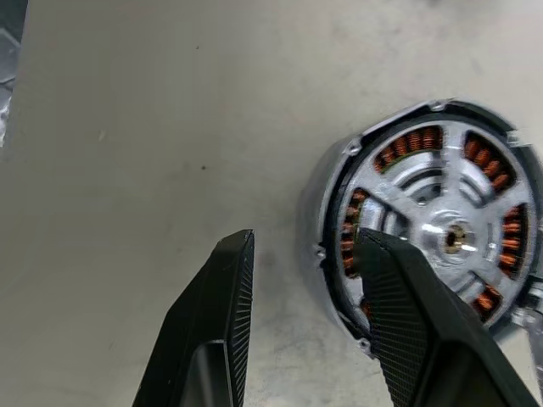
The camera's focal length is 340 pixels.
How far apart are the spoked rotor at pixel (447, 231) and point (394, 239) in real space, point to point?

3.9 centimetres

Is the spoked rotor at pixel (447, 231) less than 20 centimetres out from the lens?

Yes

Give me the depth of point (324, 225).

11.2 centimetres

